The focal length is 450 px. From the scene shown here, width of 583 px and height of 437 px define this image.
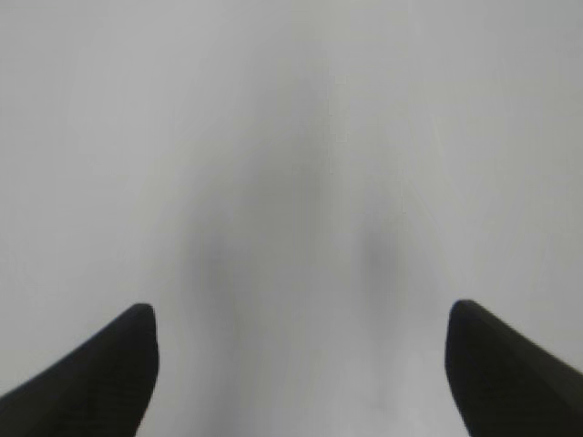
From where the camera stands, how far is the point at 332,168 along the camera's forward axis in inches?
11.88

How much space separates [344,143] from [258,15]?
0.405 ft

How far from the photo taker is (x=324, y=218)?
0.967 ft

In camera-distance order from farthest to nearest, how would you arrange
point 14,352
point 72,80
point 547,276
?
point 72,80
point 14,352
point 547,276

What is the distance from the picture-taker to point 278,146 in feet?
1.022

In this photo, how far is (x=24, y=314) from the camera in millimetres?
312

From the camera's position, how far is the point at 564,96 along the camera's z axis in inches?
11.36

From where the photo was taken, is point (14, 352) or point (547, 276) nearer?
point (547, 276)

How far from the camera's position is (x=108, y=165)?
0.329 meters

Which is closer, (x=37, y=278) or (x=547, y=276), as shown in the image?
(x=547, y=276)

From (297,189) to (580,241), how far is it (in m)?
0.174

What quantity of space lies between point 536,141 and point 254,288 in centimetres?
20.2

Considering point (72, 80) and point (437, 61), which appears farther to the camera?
point (72, 80)

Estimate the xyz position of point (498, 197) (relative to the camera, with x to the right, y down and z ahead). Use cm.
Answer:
(12.9, -0.4, 28.1)

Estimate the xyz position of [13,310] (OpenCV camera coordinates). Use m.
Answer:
(-0.193, 0.074, 0.314)

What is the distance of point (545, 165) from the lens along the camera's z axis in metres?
0.281

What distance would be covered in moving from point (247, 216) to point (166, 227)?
0.190 ft

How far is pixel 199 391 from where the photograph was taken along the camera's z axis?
0.283 metres

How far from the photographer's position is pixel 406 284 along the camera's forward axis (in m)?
0.278

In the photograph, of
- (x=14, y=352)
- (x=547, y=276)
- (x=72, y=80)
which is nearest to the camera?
(x=547, y=276)

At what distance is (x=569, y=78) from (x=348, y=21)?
15.1cm

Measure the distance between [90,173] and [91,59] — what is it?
0.311 feet

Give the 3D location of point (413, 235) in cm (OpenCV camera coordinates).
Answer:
(7.7, 2.0, 28.4)
